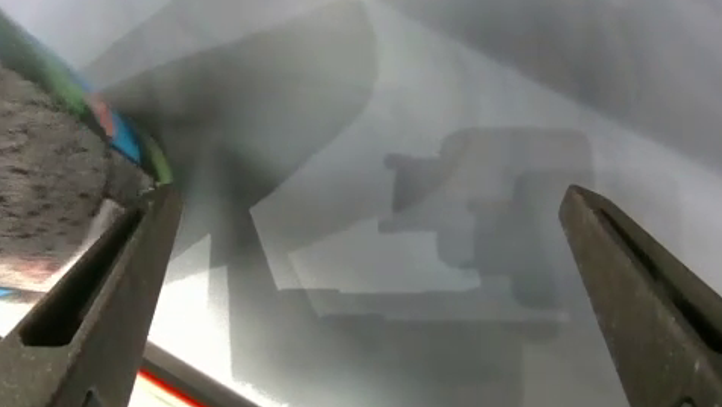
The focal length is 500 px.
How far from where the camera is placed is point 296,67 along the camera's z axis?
0.17 m

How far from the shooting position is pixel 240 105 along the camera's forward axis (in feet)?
0.55

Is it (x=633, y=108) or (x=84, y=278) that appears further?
(x=633, y=108)

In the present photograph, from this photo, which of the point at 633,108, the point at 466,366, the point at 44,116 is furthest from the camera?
the point at 633,108

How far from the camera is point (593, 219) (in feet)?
0.37

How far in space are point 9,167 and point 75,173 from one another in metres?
0.02

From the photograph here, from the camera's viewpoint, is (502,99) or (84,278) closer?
(84,278)

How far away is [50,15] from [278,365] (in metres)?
0.14

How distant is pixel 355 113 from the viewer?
0.17 metres

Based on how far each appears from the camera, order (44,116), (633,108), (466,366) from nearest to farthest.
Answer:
(44,116)
(466,366)
(633,108)

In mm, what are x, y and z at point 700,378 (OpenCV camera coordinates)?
(52, 27, 79)

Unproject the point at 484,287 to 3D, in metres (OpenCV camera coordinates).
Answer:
(0.039, 0.027, 0.158)

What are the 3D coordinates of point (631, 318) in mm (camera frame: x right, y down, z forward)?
(52, 22, 99)

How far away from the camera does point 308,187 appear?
161 millimetres

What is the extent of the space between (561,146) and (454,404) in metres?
0.09

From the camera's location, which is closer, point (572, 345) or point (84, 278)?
point (84, 278)

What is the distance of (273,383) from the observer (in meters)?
0.14

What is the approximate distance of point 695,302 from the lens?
0.09 metres

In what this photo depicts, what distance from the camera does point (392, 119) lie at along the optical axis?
170 millimetres

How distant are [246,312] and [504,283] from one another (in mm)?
81

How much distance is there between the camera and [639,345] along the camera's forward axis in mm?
96

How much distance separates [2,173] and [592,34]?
0.606 feet

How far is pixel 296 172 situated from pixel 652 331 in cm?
10.7
